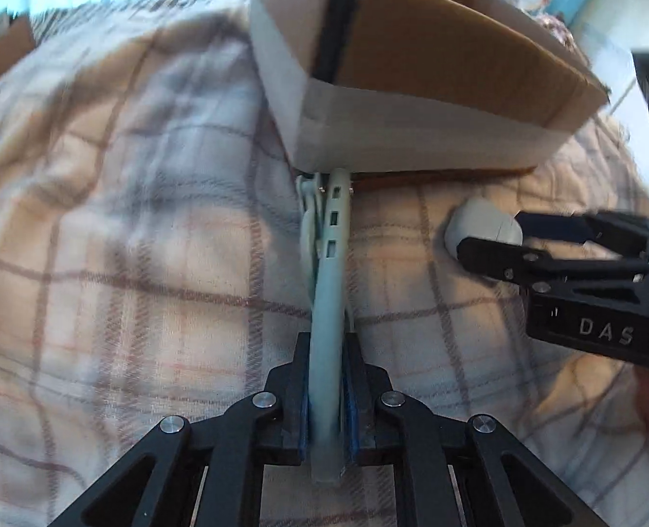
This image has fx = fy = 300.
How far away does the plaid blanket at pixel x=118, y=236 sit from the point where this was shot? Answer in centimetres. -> Approx. 10.4cm.
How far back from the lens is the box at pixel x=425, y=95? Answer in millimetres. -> Approx. 92mm.
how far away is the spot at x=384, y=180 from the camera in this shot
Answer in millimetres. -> Approx. 149mm.
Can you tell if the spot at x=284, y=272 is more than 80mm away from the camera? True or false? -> True.
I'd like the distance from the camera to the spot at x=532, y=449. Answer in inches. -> Approx. 4.1in.
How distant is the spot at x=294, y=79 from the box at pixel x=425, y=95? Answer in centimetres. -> Approx. 5.2cm.
